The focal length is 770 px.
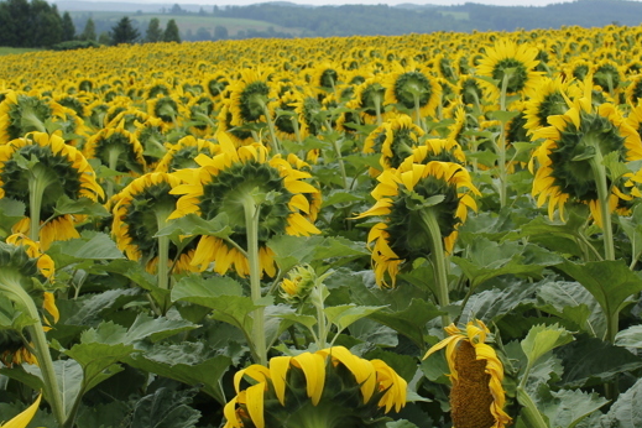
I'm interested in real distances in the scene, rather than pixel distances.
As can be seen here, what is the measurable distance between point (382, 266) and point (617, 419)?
0.98 meters

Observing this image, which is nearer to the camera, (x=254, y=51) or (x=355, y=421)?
(x=355, y=421)

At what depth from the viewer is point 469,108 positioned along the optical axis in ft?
24.0

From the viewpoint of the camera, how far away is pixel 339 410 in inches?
58.0

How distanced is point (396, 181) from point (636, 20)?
81558 mm

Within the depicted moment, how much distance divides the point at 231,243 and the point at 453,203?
2.33 feet

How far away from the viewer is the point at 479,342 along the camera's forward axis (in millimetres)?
1392

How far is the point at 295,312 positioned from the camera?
208 centimetres

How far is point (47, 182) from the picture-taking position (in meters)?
3.65

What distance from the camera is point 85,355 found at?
2092 mm

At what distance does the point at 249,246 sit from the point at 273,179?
23cm

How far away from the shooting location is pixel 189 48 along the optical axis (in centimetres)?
4322

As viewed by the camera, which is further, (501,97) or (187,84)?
(187,84)

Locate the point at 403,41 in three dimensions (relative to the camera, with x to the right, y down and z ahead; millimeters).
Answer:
(2953, -6143, 26962)

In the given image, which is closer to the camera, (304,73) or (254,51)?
(304,73)

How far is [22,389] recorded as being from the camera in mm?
2786

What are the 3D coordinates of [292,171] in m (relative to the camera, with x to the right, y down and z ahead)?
(-0.09, -0.14, 2.58)

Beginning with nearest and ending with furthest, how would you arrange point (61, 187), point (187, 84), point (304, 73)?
point (61, 187) → point (304, 73) → point (187, 84)

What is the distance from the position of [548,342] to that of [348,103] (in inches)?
246

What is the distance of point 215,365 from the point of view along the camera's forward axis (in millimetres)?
2144

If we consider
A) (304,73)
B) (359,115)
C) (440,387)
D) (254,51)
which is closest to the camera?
(440,387)

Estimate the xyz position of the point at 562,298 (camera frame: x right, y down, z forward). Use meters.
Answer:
(0.74, 0.26, 2.33)

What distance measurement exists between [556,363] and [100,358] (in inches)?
45.8
